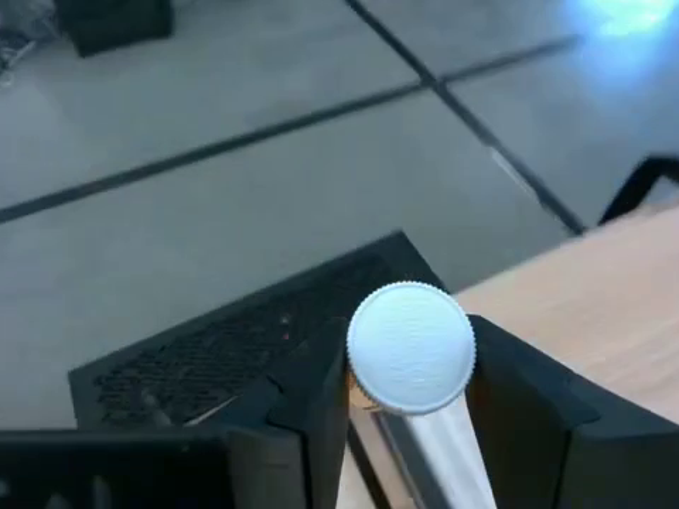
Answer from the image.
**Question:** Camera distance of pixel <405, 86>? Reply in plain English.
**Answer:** In this image, the depth of pixel <405, 86> is roughly 204 cm.

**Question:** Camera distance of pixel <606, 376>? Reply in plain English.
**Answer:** In this image, the depth of pixel <606, 376> is roughly 25 cm.

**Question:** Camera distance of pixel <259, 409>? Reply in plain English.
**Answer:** In this image, the depth of pixel <259, 409> is roughly 6 cm.

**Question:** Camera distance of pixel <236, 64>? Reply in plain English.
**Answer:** In this image, the depth of pixel <236, 64> is roughly 218 cm.

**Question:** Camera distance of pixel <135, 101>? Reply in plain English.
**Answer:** In this image, the depth of pixel <135, 101> is roughly 204 cm.

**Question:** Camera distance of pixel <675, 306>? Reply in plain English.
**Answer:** In this image, the depth of pixel <675, 306> is roughly 27 cm.

